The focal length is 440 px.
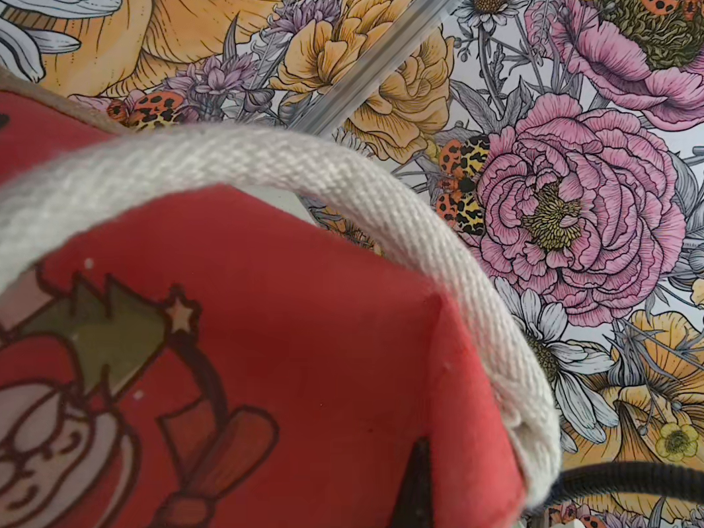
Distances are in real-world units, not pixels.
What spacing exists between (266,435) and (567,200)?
66.5 centimetres

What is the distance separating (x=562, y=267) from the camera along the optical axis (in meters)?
0.67

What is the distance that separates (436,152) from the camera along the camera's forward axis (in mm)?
727

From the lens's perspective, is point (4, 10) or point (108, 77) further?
point (108, 77)

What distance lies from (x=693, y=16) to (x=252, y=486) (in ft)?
2.50

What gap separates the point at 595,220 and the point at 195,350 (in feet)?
2.21

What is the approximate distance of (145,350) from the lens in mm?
112

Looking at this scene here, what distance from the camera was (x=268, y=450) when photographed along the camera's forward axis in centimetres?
10.3

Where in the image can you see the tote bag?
(270, 309)

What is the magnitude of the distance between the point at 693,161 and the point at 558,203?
20.4cm

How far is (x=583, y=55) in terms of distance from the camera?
1.970ft

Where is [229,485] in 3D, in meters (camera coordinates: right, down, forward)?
(-0.023, 0.041, 0.102)

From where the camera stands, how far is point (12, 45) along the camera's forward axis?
0.39 m

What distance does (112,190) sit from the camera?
0.08 meters

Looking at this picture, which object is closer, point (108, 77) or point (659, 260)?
point (108, 77)

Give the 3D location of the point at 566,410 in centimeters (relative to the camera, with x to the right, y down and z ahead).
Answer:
(35.7, 22.9, 71.2)

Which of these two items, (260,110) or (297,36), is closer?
(297,36)

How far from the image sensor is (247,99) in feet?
2.09
